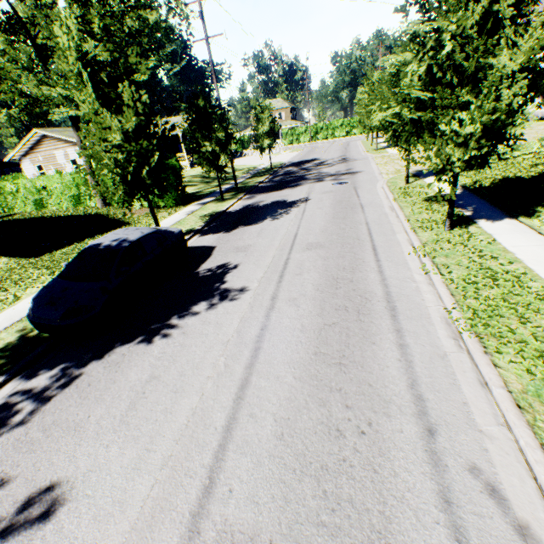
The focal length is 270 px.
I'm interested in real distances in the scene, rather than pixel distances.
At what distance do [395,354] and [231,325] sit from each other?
339 cm

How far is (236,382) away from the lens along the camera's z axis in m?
4.75

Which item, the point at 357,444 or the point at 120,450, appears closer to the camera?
the point at 357,444

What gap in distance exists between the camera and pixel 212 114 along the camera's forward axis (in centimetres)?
1588

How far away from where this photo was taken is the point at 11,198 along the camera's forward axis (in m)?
21.3

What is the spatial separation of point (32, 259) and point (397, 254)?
597 inches

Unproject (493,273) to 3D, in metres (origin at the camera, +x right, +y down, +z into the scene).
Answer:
(5.03, 0.03, 6.18)

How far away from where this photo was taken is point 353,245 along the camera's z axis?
9.07 meters

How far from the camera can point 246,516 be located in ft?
10.1

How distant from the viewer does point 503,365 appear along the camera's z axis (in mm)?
4160

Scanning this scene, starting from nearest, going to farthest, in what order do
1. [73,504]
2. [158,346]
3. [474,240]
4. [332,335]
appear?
[73,504] → [332,335] → [158,346] → [474,240]

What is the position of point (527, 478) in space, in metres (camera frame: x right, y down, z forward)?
(2.83, 2.28, 3.01)

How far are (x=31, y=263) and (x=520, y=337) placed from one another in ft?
54.3

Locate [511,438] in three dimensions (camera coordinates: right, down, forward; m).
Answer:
(2.97, 2.07, 3.38)

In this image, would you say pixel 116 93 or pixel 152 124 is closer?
pixel 116 93

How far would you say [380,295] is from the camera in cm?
638

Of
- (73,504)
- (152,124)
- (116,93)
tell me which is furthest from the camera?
(152,124)

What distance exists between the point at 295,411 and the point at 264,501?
1177mm

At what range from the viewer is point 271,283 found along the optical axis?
760cm

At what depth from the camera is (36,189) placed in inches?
791

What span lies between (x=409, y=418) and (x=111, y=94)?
1171 cm

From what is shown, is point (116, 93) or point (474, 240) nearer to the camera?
point (474, 240)

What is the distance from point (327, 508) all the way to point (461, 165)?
7958 mm
